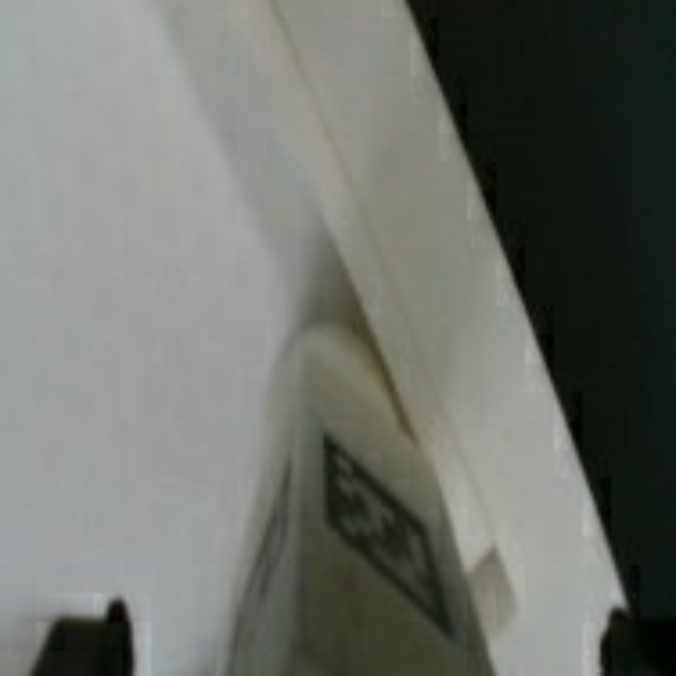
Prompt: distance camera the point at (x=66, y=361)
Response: about 5.5 inches

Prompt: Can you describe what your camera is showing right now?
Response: A blurry close-up shows a pale object with black-and-white square markers on its sides, next to a straight white raised edge on a white surface, with a dark area at the right.

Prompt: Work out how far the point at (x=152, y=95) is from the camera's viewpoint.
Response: about 5.2 inches

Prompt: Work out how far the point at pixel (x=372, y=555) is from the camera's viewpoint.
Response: about 3.1 inches

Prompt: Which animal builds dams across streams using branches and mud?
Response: The beaver

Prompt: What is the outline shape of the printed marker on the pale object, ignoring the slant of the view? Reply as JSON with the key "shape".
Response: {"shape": "square"}

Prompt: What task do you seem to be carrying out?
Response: I seem to be handling or positioning a pale, marker-tagged part against a white edge.

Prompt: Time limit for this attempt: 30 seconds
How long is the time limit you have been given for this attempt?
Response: The time limit for this attempt is 30 seconds.

